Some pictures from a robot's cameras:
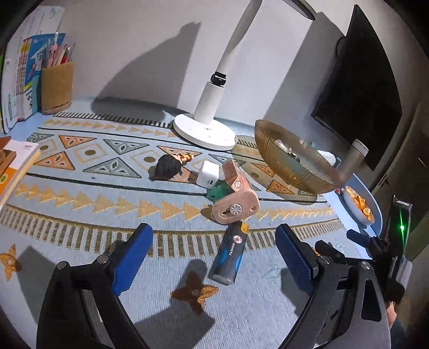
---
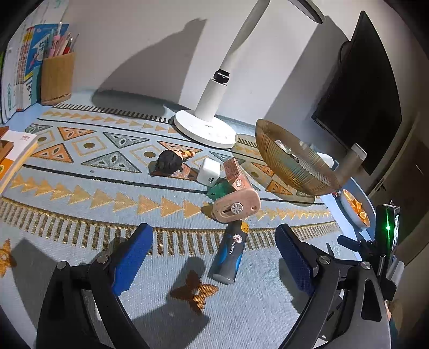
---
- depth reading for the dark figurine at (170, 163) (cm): 20.2
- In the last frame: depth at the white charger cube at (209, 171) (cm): 22.0
